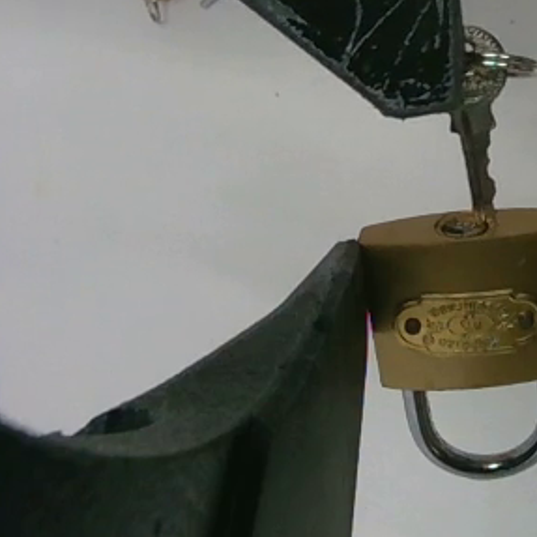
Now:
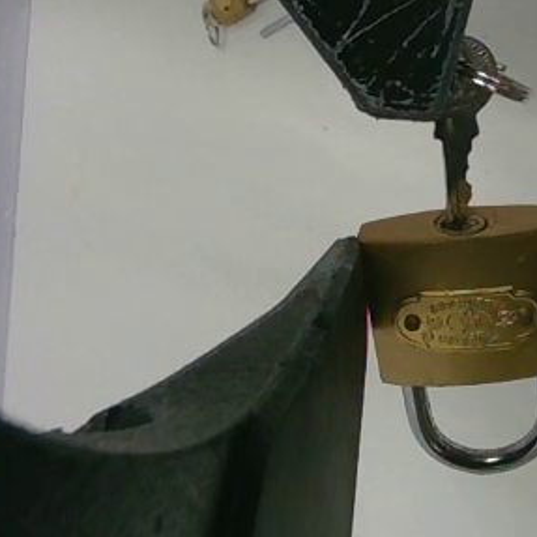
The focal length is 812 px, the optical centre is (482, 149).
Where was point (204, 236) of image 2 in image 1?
[172, 219]
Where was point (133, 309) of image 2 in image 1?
[112, 300]
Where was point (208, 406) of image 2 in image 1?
on the gripper
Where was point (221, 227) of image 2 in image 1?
[187, 208]
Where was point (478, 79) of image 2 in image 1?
moved
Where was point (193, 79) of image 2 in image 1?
[140, 60]
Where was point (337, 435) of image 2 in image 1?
on the gripper
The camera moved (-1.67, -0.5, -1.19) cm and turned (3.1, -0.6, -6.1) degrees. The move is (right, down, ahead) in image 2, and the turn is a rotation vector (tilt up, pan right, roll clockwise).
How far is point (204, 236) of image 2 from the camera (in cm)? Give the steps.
Same point in image 1: (172, 219)
Lens distortion: small
Without the rotation = (172, 219) rotated by (-3.1, 0.6, 6.1) degrees = (172, 230)
Disparity in x = 172 - 204 = -32 px
Pixels from centre = 172 - 482 = -310 px
Depth = (focal length * move right - pixels from centre * move ahead) / disparity = (812 * (-1.67) - (-310) * (-1.19)) / (-32) = (-1356.04 - 368.9) / (-32) = -1724.94 / (-32) = 53.9 cm
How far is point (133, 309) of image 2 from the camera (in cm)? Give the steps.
Same point in image 1: (112, 300)
Lens distortion: small
Without the rotation = (112, 300) rotated by (-3.1, 0.6, 6.1) degrees = (102, 305)
Disparity in x = 102 - 133 = -31 px
Pixels from centre = 102 - 482 = -380 px
Depth = (focal length * move right - pixels from centre * move ahead) / disparity = (812 * (-1.67) - (-380) * (-1.19)) / (-31) = (-1356.04 - 452.2) / (-31) = -1808.24 / (-31) = 58.3 cm
